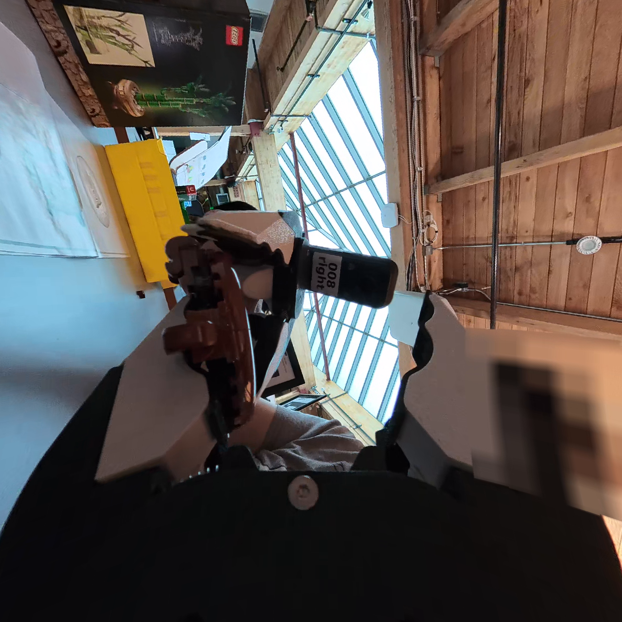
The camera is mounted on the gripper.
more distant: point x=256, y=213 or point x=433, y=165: point x=433, y=165
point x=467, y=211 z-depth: 2.68 metres
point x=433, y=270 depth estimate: 3.04 metres
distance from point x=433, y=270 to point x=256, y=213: 3.27 metres
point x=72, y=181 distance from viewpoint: 0.26 metres
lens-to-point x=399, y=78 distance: 2.46 metres
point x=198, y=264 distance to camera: 0.09 metres
